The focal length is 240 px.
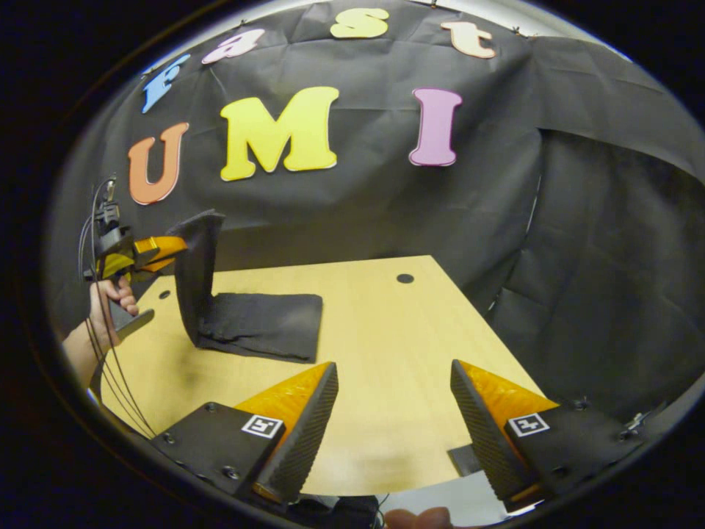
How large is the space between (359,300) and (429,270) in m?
0.294

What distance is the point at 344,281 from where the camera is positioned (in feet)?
2.429

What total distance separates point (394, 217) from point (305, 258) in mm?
352

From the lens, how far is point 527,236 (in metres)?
0.793

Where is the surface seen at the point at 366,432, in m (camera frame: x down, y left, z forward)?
(0.311, -0.006, 0.298)

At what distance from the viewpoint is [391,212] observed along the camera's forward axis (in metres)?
0.761

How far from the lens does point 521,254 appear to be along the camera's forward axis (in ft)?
2.738

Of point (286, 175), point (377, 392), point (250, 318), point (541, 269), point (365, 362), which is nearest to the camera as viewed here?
point (377, 392)

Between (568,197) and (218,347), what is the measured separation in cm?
124.8

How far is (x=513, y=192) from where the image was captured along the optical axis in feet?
2.325

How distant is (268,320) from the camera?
1.791 feet

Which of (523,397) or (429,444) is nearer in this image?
(523,397)

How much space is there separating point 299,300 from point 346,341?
19.6 cm

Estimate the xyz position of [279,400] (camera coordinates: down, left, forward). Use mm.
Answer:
(76, 41, 98)

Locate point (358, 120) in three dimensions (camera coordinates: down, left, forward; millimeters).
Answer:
(-470, 3, 571)

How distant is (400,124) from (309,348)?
2.360 feet

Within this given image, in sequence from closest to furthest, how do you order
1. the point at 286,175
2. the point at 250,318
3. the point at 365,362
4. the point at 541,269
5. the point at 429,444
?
1. the point at 429,444
2. the point at 365,362
3. the point at 250,318
4. the point at 286,175
5. the point at 541,269

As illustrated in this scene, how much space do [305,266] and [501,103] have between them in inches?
39.76

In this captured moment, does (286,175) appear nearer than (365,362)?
No

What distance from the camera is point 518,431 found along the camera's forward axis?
0.159ft

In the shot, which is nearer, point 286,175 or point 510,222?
point 286,175

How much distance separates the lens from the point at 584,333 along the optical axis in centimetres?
55.6

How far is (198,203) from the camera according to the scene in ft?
2.153
